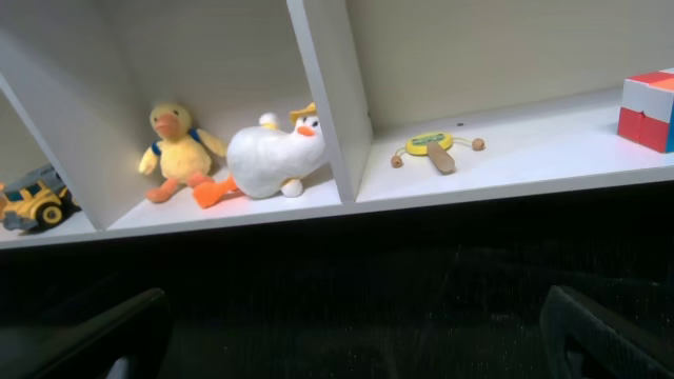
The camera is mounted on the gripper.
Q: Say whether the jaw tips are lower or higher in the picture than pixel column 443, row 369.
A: Higher.
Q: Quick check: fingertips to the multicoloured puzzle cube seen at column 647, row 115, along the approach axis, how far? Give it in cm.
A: 21 cm.
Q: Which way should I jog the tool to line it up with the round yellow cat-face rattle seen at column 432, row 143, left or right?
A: Right.
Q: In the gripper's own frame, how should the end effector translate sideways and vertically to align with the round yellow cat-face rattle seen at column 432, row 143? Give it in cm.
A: Right 10 cm; down 5 cm.
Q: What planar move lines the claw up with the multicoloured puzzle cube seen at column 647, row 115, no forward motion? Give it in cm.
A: Right 25 cm; up 0 cm.
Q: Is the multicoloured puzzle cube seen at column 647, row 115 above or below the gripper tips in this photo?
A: Above.
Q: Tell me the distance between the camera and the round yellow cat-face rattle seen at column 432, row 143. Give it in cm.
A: 37 cm.
